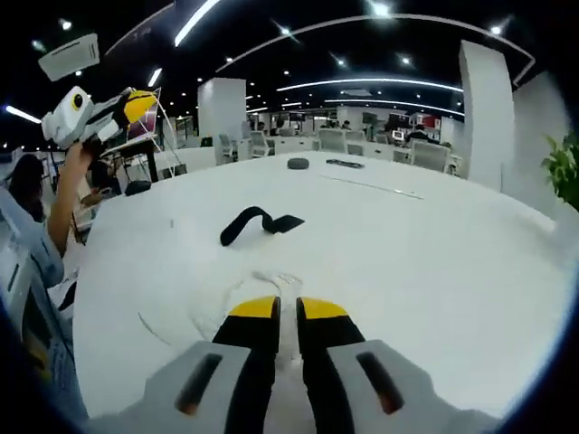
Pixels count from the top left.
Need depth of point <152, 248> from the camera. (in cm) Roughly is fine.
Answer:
20 cm
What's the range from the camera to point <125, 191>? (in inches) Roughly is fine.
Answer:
18 in
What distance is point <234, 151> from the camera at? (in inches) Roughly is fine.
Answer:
158 in
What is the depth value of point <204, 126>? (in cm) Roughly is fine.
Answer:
427 cm
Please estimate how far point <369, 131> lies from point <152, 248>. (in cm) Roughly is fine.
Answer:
596 cm
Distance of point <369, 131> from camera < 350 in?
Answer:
yep
